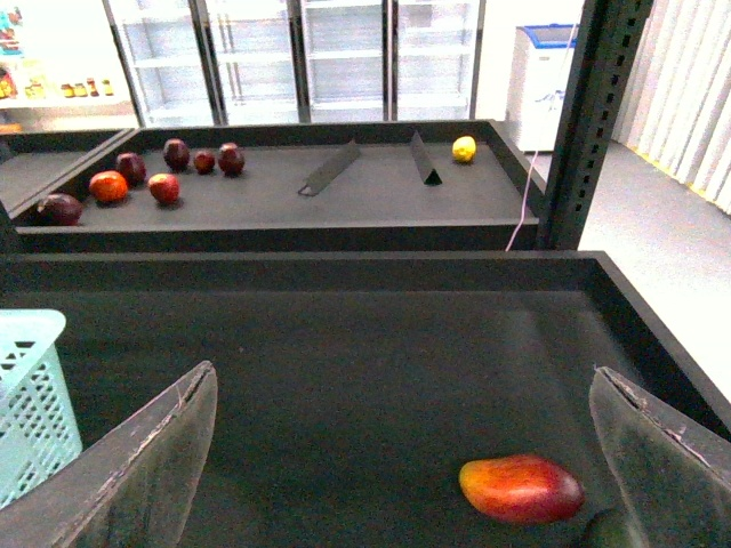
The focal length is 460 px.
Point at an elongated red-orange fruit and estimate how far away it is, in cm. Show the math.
Position in the image: (521, 486)
Endpoints: (521, 454), (521, 524)
Size in pixels = 524 - 454 = 70 px
Physical size ≈ 6.9 cm
Depth = focal length · physical size / size in pixels = 460 · 6.9 / 70 = 45.3 cm
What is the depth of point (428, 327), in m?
0.752
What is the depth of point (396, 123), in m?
1.537
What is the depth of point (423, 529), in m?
0.465
